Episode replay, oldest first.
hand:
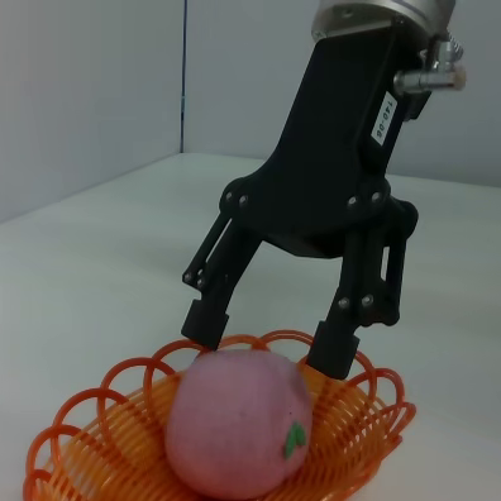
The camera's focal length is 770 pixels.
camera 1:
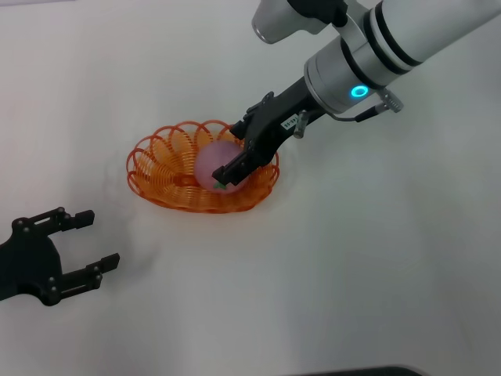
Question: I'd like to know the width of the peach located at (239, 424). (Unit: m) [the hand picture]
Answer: 0.059m.

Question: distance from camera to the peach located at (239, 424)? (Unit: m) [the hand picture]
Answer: 0.294m.

